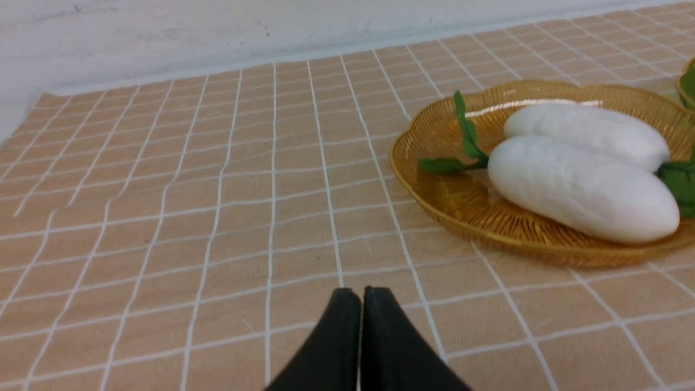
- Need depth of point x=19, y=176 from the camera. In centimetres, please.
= 51.2
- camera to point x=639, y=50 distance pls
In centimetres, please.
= 61.3
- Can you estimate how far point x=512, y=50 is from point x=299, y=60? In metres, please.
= 0.300
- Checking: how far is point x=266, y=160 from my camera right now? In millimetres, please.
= 482
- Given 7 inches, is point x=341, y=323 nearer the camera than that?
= yes
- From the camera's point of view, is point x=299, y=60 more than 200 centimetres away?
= no
